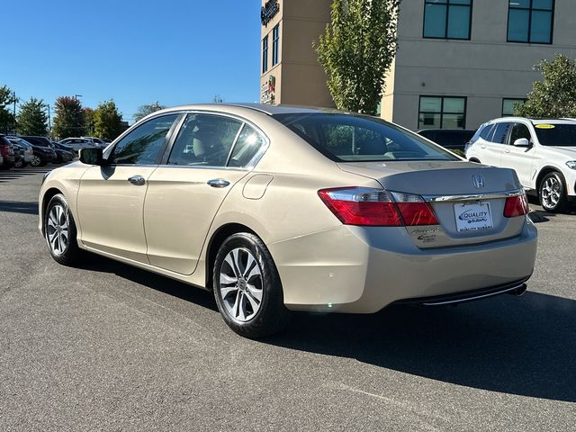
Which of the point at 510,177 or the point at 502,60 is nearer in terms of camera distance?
the point at 510,177

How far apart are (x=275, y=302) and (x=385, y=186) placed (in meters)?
1.04

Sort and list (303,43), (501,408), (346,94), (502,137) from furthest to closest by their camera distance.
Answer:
(303,43)
(346,94)
(502,137)
(501,408)

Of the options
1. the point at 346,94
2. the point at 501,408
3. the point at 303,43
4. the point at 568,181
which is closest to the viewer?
the point at 501,408

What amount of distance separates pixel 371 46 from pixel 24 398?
47.4 ft

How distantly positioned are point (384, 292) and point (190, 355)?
133cm

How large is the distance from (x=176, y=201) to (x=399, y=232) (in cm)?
183

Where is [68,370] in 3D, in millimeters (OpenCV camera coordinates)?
(-1313, 925, 3500)

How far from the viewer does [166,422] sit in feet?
9.51

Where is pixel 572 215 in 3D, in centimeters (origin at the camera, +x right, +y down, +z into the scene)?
(524, -1, 1075)

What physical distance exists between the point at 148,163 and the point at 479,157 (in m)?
9.79

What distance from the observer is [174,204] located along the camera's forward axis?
446 cm

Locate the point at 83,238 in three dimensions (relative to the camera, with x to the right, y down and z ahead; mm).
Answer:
(-1989, 223, 5676)

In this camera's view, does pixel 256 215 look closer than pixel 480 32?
Yes

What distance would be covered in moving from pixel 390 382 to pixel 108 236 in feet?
9.85

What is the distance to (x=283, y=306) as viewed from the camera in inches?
150

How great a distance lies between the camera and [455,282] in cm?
356

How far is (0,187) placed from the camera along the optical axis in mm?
16109

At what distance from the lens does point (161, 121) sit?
16.7 feet

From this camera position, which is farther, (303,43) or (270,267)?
(303,43)

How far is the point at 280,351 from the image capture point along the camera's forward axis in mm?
3842

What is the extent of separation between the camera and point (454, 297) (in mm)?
3592

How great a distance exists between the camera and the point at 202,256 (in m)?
4.30
